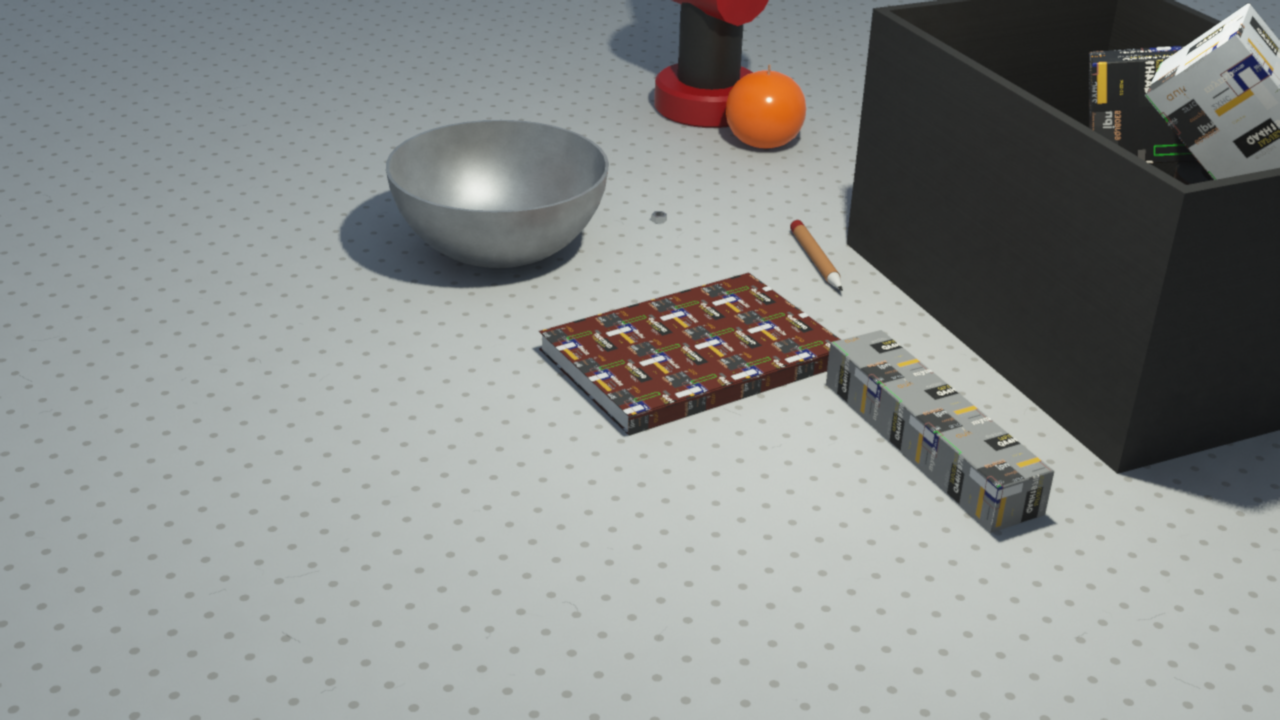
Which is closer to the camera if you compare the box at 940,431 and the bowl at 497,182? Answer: box
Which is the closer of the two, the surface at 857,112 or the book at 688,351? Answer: book at 688,351
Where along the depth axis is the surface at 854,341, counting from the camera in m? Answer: 1.14
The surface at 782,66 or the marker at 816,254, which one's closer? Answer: marker at 816,254
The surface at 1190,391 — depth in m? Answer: 1.05
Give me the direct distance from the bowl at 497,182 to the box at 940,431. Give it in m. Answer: 0.53
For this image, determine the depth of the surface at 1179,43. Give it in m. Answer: 1.28
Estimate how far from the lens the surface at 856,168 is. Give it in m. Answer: 1.32
